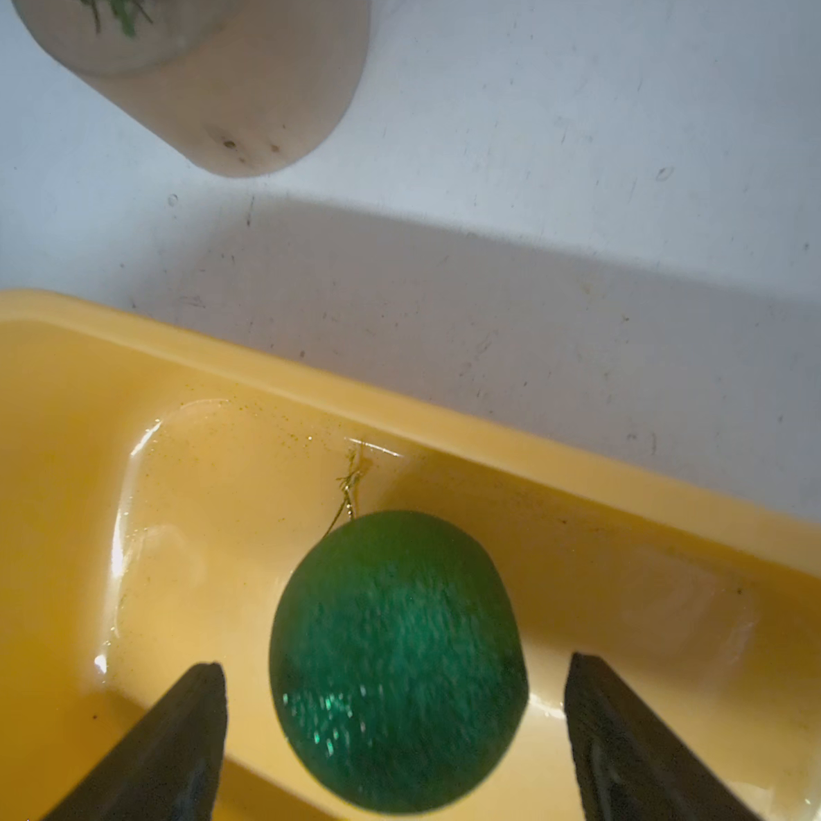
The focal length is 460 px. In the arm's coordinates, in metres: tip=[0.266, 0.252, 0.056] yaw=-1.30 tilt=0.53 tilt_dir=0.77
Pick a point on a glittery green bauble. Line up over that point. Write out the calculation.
Glittery green bauble: at (348, 695)
Where the gripper would land: (376, 686)
Offset right in the picture ≈ -0.004 m
Offset up in the picture ≈ 0.000 m
Picture right, in the arm's axes = (cos(yaw), sin(yaw)) = (cos(-1.30), sin(-1.30)) = (0.267, -0.964)
Picture up, in the arm's axes = (-sin(yaw), cos(yaw)) = (0.964, 0.267)
Move = offset right × picture right + offset up × picture up = -0.004 × (0.267, -0.964) + 0.000 × (0.964, 0.267) = (-0.001, 0.004) m
Goal = tip + move = (0.266, 0.252) + (-0.001, 0.004) = (0.265, 0.256) m
Length of the move = √((-0.001)² + 0.004²) = 0.004 m
Already lined up (within 0.02 m)? 0.004 < 0.02, so yes
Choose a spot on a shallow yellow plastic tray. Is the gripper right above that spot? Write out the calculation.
Shallow yellow plastic tray: at (108, 464)
Where the gripper would land: (376, 686)
Offset right in the picture ≈ -0.101 m
Offset up in the picture ≈ 0.034 m
Picture right, in the arm's axes = (cos(yaw), sin(yaw)) = (cos(-1.30), sin(-1.30)) = (0.267, -0.964)
Picture up, in the arm's axes = (-sin(yaw), cos(yaw)) = (0.964, 0.267)
Move = offset right × picture right + offset up × picture up = -0.101 × (0.267, -0.964) + 0.034 × (0.964, 0.267) = (0.006, 0.106) m
Goal = tip + move = (0.266, 0.252) + (0.006, 0.106) = (0.272, 0.358) m
Length of the move = √(0.006² + 0.106²) = 0.106 m
Lined up (within 0.02 m)? 0.106 ≥ 0.02, so no
